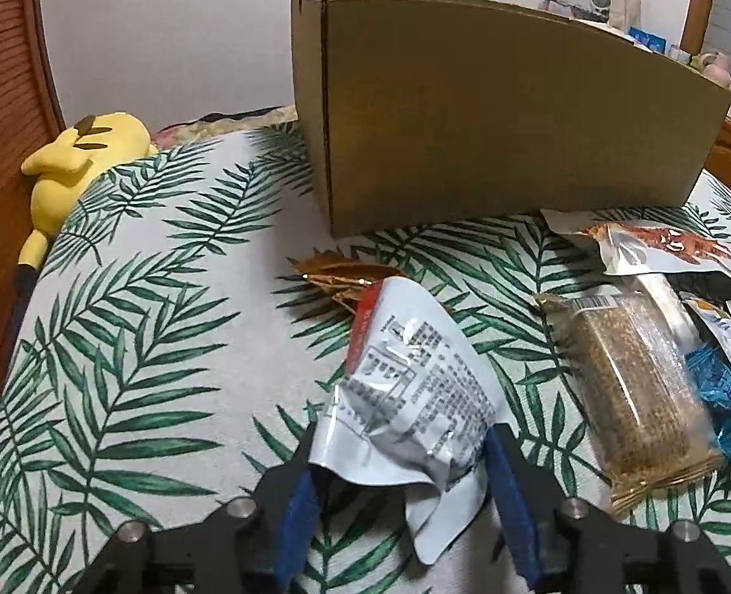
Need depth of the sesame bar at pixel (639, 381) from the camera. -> It's roughly 12.0 cm from the lens.
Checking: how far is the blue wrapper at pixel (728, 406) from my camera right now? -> Roughly 11.0 cm.
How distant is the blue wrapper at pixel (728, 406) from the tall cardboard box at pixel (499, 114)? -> Somewhere around 17.8 cm.
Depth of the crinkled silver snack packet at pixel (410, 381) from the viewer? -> 10.8 cm or so.
